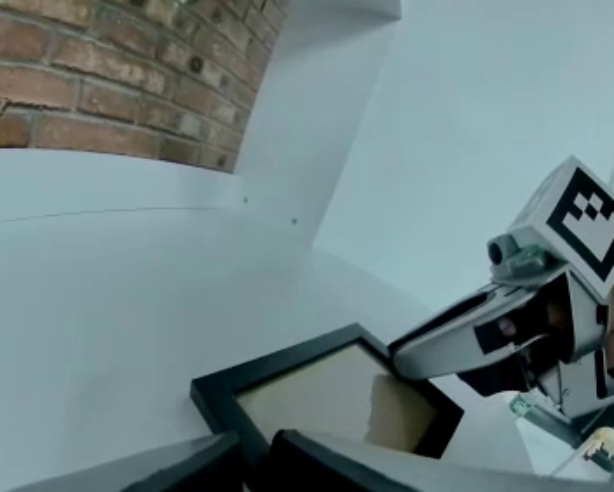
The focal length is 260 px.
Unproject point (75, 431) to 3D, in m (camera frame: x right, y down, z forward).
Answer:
(-0.097, 0.075, 0.067)

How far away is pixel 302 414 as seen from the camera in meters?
0.12

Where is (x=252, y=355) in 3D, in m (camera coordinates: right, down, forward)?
(-0.038, 0.076, 0.170)

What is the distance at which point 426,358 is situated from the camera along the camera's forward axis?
0.16m

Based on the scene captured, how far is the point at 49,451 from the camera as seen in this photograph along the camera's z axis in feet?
0.17

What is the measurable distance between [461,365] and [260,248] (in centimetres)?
32.1

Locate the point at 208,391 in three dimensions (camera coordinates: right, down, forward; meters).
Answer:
(-0.050, 0.074, 0.115)

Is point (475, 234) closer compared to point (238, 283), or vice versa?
point (238, 283)

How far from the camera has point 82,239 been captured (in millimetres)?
219

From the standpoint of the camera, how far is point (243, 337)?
0.608 feet

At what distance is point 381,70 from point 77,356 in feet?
2.11

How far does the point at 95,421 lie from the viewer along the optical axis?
0.08m

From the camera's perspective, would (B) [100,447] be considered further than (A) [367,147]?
No

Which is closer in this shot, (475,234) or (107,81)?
(107,81)

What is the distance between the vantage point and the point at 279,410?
0.12 meters

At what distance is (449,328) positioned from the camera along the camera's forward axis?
163 millimetres

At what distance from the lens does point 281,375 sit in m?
0.14

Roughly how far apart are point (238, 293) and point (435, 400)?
191mm

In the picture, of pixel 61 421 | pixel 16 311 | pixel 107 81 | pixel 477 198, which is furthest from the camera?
pixel 477 198

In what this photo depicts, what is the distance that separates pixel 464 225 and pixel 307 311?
41.3cm

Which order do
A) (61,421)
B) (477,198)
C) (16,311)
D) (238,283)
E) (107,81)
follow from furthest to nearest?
(477,198) → (107,81) → (238,283) → (16,311) → (61,421)

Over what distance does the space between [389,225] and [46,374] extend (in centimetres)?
56.7

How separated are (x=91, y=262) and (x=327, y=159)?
1.568 feet
